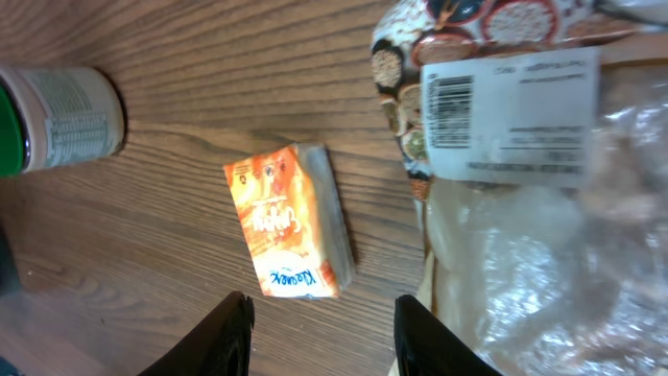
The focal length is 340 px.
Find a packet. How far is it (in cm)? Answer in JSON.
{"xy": [282, 181], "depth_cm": 16.0}
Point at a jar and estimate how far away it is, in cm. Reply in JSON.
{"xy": [61, 110], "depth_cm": 20.4}
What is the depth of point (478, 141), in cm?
10.9
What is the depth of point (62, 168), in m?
0.309
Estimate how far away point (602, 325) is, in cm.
10.5
